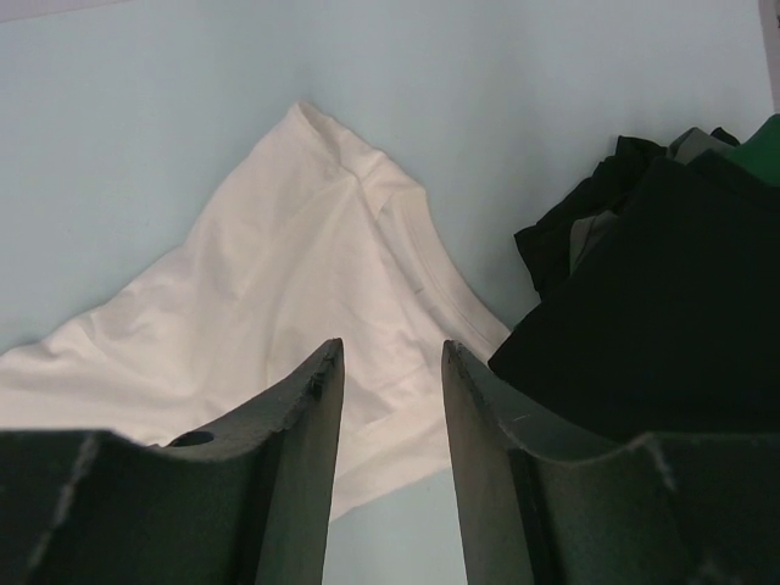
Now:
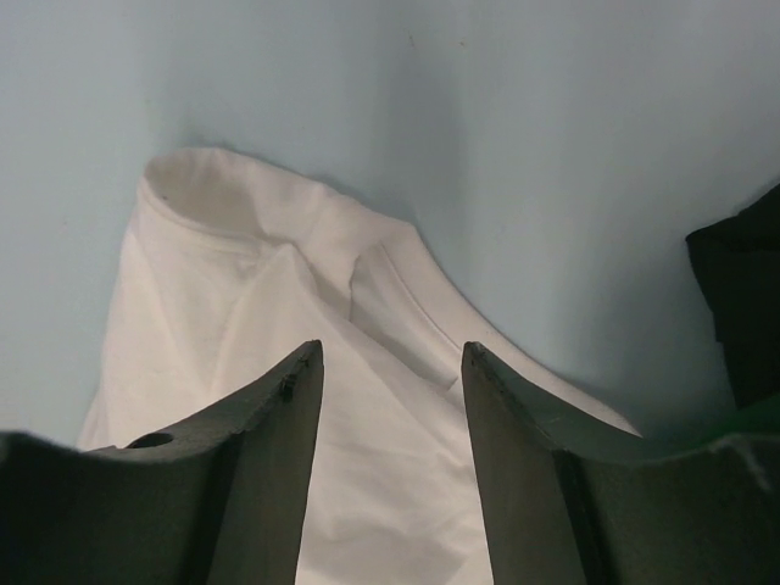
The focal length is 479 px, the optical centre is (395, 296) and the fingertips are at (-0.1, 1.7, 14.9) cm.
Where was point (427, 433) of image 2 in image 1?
[400, 311]
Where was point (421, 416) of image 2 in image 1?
[401, 298]
